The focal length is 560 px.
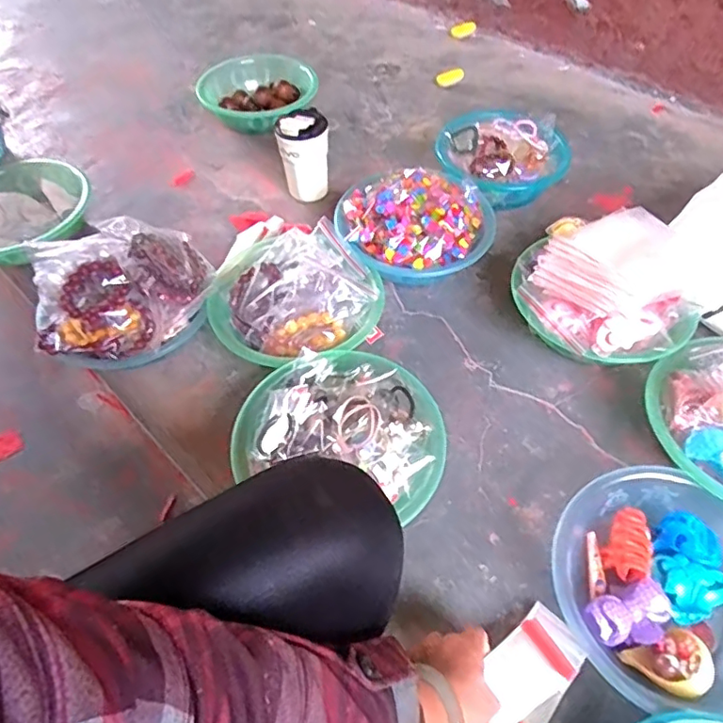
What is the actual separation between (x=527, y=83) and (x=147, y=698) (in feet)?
4.366

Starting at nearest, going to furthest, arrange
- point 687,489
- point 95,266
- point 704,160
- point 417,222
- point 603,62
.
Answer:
point 687,489 → point 95,266 → point 417,222 → point 704,160 → point 603,62

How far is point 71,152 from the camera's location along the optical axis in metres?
1.121

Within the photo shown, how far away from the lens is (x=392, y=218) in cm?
80.5

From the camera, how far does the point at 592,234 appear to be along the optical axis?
29.48 inches

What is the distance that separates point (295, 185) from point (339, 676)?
79.0cm

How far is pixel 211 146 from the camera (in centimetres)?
111.6

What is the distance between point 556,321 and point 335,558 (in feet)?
1.557

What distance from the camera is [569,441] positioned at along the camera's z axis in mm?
703

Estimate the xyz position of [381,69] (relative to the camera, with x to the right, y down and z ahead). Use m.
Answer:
(0.047, -0.678, 1.291)

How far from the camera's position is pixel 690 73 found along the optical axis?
3.631 feet

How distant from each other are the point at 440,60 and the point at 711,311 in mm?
839

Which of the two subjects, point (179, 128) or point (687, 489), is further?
point (179, 128)

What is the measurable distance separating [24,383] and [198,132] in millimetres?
587

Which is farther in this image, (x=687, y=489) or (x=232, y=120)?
(x=232, y=120)

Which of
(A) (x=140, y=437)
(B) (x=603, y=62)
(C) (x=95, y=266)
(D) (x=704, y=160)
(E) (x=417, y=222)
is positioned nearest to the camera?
(C) (x=95, y=266)

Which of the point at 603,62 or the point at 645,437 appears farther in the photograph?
the point at 603,62

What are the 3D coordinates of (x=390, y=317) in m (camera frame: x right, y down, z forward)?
(0.043, -0.065, 0.829)

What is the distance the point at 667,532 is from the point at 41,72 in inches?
61.34

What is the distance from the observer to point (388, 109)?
3.810ft

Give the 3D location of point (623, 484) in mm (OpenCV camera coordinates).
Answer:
(287, 134, 609)

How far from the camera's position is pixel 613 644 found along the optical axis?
0.544m

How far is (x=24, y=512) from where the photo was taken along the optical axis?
878 mm
